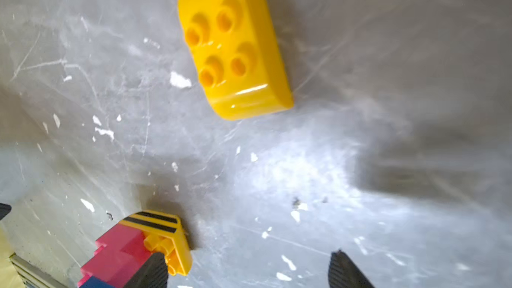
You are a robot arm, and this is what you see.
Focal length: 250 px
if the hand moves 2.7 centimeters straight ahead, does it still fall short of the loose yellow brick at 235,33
Yes

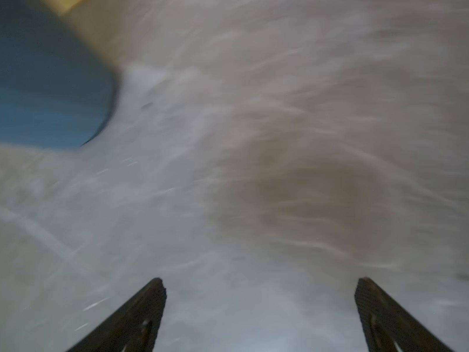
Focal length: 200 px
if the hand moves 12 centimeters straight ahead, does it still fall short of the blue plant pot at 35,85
No

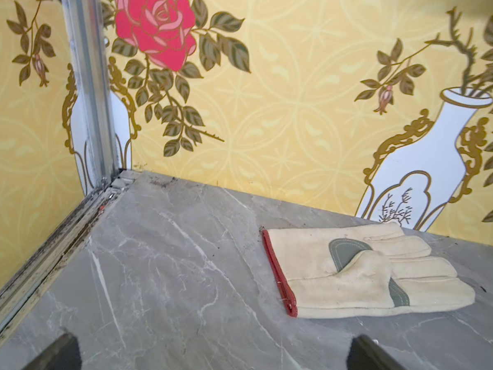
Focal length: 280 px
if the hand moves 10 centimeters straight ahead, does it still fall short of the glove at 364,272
Yes

